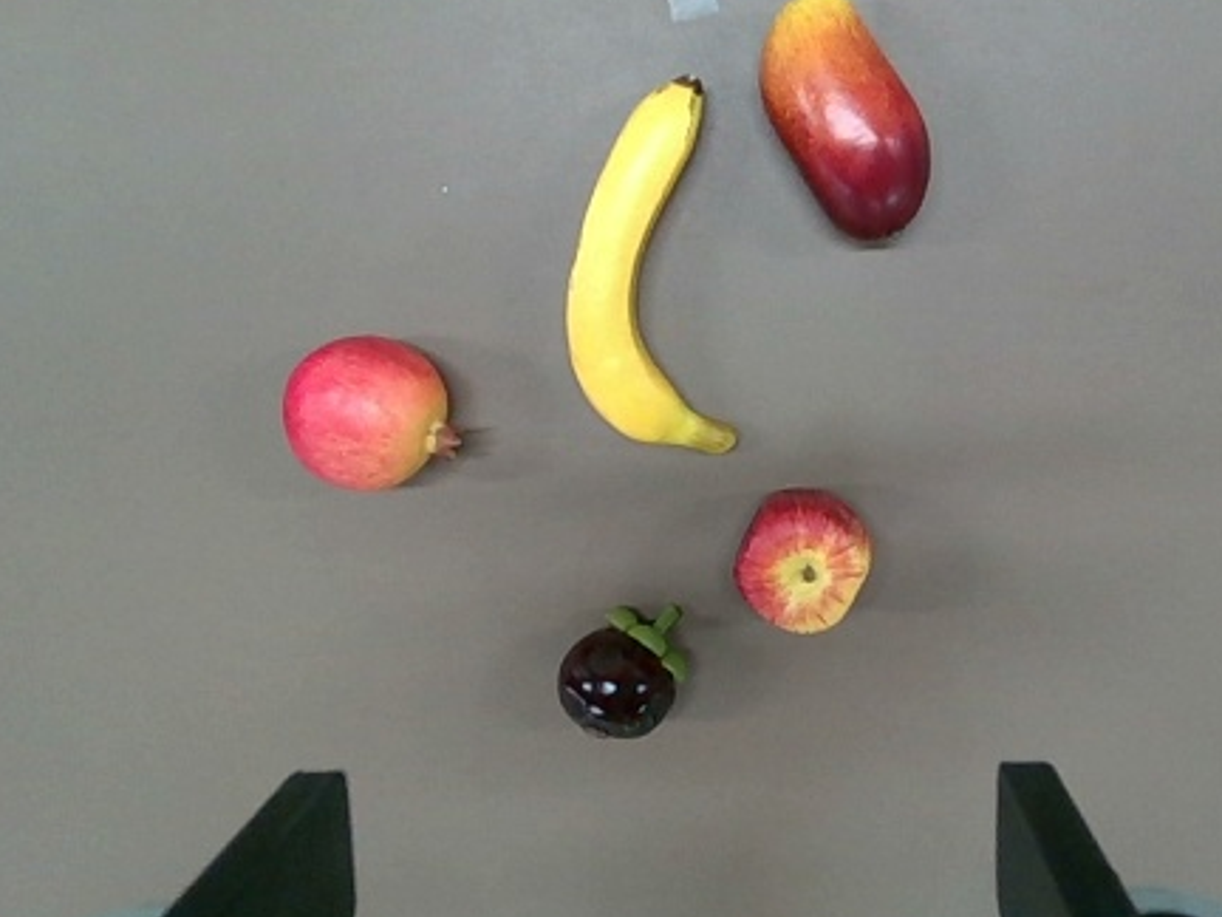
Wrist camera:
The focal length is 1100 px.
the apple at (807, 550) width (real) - 6.1 cm
